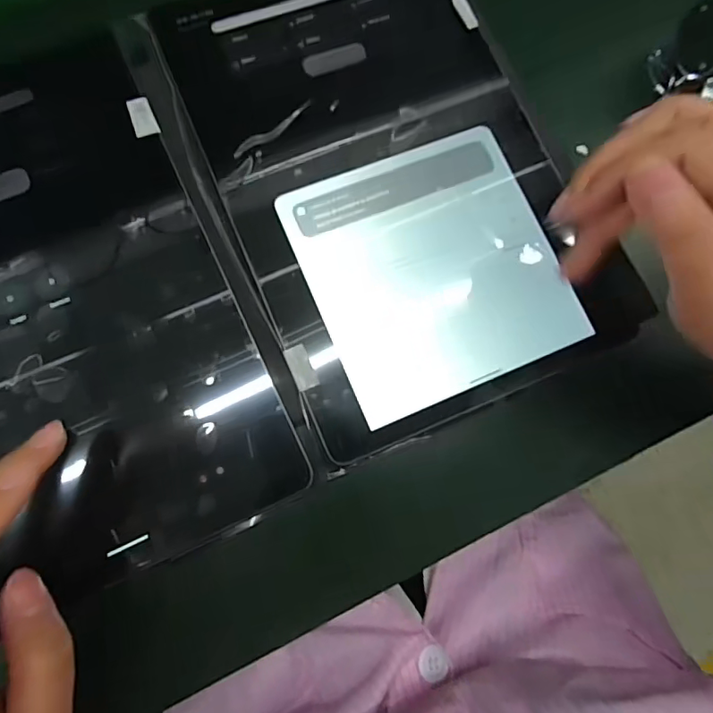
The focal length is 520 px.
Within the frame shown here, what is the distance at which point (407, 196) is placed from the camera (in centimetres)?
26.0

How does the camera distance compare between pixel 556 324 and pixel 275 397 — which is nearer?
pixel 275 397

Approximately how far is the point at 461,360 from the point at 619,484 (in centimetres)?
94.0

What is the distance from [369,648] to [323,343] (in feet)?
0.660

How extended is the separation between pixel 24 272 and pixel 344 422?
30.9 cm

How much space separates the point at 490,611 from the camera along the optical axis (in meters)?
0.355

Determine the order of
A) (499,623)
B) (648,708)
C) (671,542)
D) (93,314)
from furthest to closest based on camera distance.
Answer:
1. (671,542)
2. (93,314)
3. (499,623)
4. (648,708)

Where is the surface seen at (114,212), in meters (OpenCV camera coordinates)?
(-0.217, -0.129, 0.435)

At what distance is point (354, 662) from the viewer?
324 millimetres

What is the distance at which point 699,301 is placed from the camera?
0.205 m

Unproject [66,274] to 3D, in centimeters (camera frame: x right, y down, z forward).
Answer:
(-24.3, -6.9, 40.6)

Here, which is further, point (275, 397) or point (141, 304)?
point (141, 304)

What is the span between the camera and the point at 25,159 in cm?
37.6

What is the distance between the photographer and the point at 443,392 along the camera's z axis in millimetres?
251

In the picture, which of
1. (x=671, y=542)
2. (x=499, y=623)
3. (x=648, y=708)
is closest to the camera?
(x=648, y=708)

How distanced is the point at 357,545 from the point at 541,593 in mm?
178

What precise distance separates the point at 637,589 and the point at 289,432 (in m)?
0.336

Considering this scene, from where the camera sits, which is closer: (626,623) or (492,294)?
(492,294)

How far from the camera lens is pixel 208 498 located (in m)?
0.221

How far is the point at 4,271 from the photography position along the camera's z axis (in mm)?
366

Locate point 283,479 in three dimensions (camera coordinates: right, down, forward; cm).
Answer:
(-3.3, 5.4, 22.8)

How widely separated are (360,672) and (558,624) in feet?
0.436

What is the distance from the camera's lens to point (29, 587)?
162 mm
